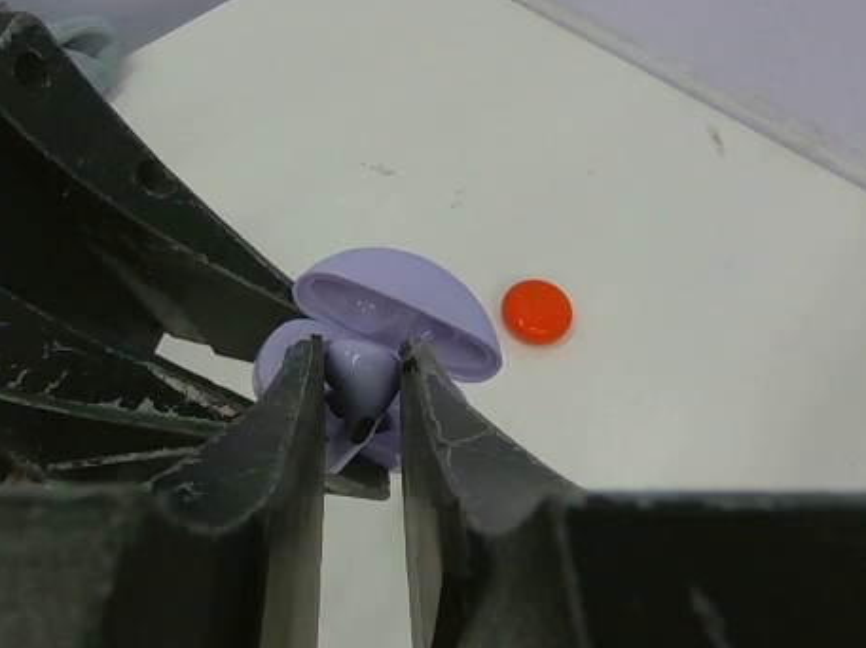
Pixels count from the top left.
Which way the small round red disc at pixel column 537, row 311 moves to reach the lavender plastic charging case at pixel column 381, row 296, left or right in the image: left.
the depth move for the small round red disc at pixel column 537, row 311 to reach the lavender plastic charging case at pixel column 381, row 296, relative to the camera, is closer
